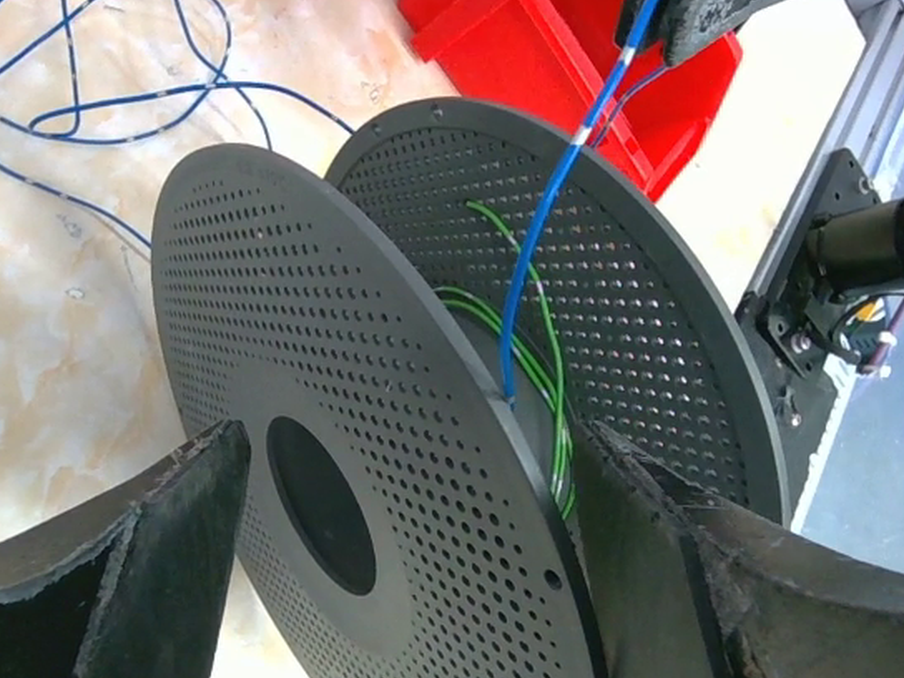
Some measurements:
Ignoring horizontal offset, is the perforated grey flange at <419, 579> down or up from the red plastic bin at <512, 10> in the frame? Down.
Please indicate whether the robot's gripper is to the left or right of the red plastic bin at <512, 10> in the image. Left.
From the camera's point of view, does the perforated grey flange at <419, 579> need to move closer or farther to get to the red plastic bin at <512, 10>? Farther.
